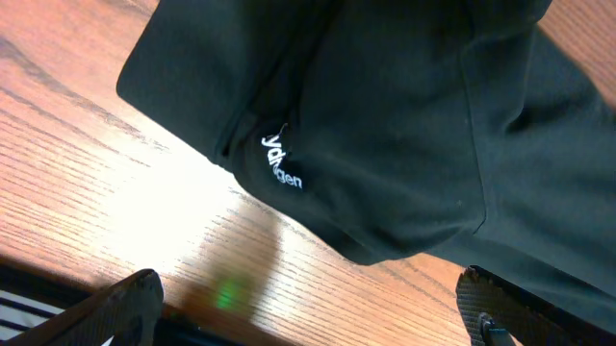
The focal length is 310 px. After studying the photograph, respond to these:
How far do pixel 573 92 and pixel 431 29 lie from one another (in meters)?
0.108

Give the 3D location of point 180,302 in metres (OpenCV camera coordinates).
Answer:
(-0.103, 0.103, 0.247)

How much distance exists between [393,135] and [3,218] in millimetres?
266

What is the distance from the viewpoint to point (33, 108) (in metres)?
0.185

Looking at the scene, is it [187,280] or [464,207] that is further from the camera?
[187,280]

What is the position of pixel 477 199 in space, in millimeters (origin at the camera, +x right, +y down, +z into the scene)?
(116, 18, 215)

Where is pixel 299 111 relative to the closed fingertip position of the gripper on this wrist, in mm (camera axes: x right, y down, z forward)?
(-5, -72, 96)

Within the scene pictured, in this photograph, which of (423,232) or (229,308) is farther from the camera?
(229,308)

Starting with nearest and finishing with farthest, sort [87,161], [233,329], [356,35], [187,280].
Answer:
[356,35] < [87,161] < [187,280] < [233,329]

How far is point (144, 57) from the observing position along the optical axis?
17.8 cm

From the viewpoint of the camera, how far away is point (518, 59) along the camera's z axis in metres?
0.187

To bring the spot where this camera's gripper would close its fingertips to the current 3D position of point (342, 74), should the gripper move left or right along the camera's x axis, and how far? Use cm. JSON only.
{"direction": "right", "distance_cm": 2.0}

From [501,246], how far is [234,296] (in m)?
0.211

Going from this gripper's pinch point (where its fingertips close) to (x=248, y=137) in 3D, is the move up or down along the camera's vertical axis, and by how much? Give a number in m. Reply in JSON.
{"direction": "up", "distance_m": 0.056}

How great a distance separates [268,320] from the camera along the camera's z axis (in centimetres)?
26.0

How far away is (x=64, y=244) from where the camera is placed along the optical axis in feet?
0.724

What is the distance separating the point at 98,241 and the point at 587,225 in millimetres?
362

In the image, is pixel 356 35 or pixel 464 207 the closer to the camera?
pixel 356 35

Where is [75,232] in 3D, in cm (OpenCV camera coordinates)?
(-16.5, 4.1, 21.8)

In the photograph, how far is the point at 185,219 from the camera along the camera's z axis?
0.220 metres

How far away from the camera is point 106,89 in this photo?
0.604ft

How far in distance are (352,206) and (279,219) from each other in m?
0.054

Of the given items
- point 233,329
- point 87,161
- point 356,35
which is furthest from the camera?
point 233,329

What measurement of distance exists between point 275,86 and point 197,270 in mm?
150

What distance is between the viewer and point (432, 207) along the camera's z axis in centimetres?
21.0

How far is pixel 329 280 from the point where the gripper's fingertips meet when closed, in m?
0.162

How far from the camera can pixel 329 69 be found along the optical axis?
18.5 cm
